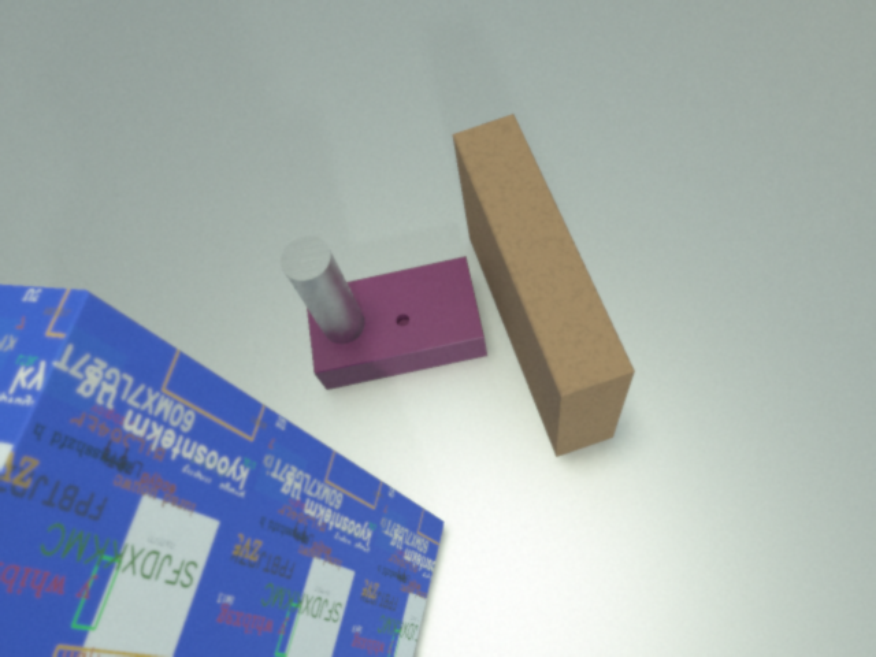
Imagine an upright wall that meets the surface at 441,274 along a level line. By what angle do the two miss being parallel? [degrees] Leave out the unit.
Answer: 90
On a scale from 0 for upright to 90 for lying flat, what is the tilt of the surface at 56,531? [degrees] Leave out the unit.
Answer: 14
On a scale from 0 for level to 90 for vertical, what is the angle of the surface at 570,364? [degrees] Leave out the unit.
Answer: 0
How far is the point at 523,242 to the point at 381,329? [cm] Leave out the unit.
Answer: 9
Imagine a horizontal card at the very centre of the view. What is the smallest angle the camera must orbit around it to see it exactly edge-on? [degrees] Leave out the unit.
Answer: 65
